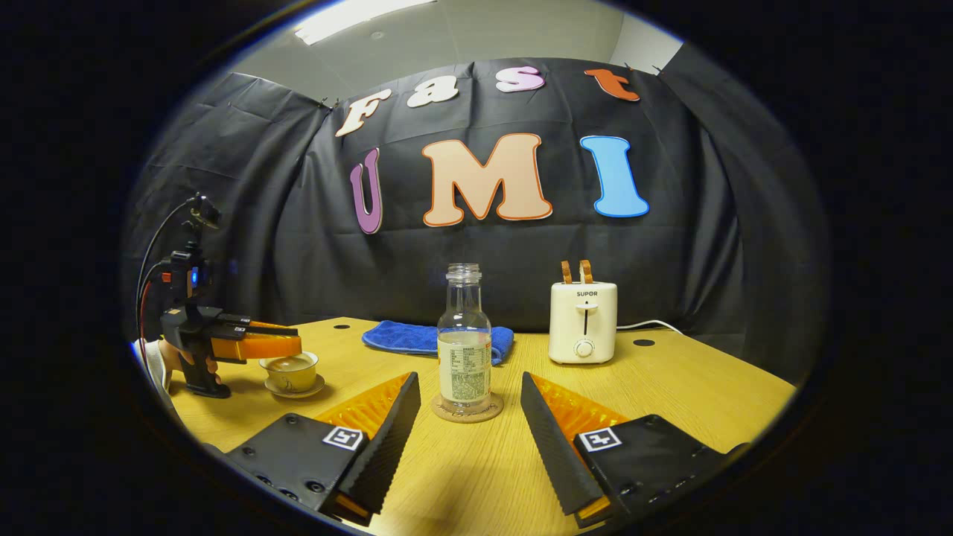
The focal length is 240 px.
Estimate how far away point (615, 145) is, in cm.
52.2
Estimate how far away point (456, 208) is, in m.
0.669
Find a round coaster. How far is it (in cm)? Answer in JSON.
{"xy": [494, 408], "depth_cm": 25.3}
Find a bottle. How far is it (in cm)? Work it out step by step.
Location: (464, 356)
Edges: (438, 339), (491, 339)
Span in pixels = 491 - 438 = 53 px
True span ≈ 5.6 cm
Distance from the camera = focal length · true span / span in pixels = 240 · 5.6 / 53 = 25.4 cm
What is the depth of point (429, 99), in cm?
70.8
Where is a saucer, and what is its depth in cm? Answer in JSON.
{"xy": [319, 380], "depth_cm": 25.1}
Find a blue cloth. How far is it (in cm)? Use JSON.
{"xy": [398, 337], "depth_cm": 50.9}
